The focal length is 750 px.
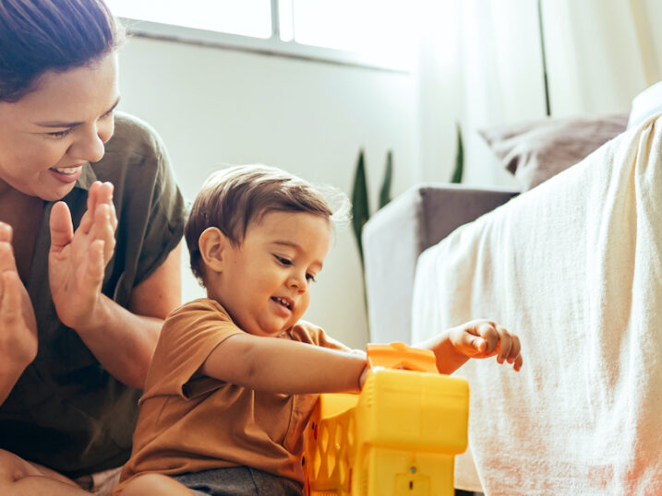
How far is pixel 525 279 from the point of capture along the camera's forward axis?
116 centimetres

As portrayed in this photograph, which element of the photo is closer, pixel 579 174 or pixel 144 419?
pixel 144 419

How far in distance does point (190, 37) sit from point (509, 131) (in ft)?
3.20

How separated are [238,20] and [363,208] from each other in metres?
0.70

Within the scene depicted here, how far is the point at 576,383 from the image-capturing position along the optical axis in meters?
1.02

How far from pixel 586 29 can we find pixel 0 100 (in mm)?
1961

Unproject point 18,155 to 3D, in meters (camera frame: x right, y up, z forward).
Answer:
(-0.34, 0.10, 0.79)

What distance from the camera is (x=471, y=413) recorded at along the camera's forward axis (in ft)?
3.90

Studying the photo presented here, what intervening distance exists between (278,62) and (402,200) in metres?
0.82

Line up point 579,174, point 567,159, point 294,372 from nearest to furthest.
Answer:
point 294,372, point 579,174, point 567,159

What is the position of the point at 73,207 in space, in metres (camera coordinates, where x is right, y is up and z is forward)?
(-0.32, 0.05, 0.92)

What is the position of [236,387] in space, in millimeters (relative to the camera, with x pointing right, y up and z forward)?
(-103, -153, 814)

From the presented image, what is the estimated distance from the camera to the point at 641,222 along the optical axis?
0.96 meters

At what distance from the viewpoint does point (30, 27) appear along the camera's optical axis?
754mm

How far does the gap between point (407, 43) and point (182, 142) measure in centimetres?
85

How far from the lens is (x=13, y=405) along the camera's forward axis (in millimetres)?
928

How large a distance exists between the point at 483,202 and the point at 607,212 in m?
0.67

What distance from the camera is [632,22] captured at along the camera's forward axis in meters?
2.27

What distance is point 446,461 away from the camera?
2.05 ft

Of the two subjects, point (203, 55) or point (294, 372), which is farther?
point (203, 55)

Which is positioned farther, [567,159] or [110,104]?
[567,159]

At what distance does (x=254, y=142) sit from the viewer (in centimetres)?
221

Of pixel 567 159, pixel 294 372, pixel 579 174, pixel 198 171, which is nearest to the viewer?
pixel 294 372
